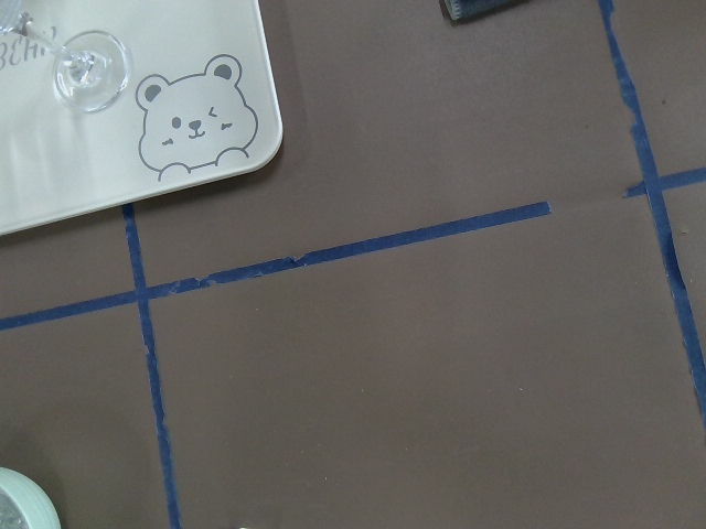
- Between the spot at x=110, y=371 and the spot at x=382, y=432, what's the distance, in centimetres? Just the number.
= 22.5
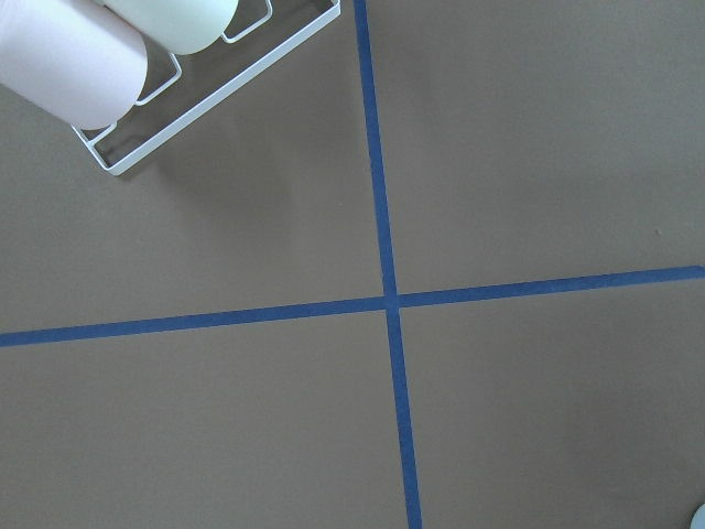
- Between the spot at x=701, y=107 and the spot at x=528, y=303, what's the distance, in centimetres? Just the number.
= 20.9
